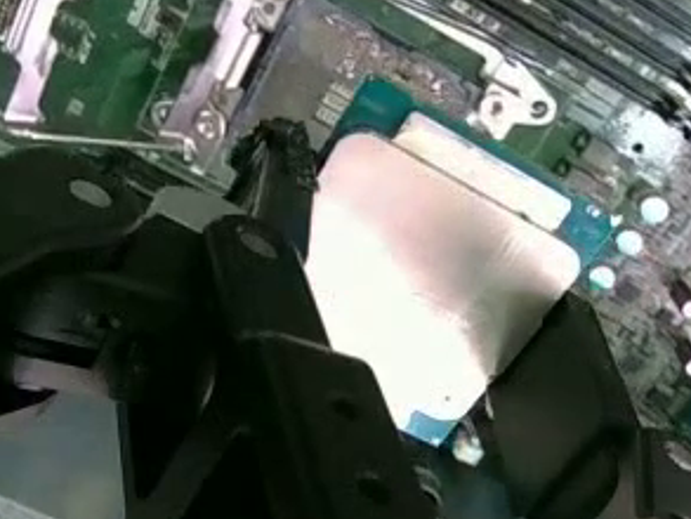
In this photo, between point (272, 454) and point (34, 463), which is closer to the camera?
point (272, 454)

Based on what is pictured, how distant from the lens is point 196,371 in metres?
0.109

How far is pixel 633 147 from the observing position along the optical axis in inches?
11.02

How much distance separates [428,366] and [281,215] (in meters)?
0.045

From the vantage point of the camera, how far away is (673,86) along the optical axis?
0.880ft

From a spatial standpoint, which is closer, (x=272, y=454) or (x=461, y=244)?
(x=272, y=454)

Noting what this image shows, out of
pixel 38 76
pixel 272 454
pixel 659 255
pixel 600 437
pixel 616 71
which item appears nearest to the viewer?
pixel 272 454

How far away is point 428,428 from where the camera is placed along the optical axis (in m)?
0.168

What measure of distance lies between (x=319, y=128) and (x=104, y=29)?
0.068 meters

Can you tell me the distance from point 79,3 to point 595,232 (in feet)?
0.597

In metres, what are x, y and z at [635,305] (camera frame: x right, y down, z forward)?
(0.094, 0.015, 0.303)

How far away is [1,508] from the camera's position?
0.713ft

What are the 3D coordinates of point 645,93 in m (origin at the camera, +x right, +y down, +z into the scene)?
(0.086, -0.047, 0.271)

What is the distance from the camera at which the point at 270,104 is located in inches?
10.91

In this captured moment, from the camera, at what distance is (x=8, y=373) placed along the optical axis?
0.103m

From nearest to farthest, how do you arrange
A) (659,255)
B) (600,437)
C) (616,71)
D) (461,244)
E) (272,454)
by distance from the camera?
(272,454), (600,437), (461,244), (616,71), (659,255)

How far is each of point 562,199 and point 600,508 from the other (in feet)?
0.167

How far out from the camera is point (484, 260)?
0.151m

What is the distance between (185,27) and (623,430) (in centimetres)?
19.1

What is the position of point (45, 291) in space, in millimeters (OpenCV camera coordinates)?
(-32, 4, 101)

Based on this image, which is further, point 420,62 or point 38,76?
point 420,62

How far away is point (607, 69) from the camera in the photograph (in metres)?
0.270

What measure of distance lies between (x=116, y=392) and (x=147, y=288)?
0.045 feet
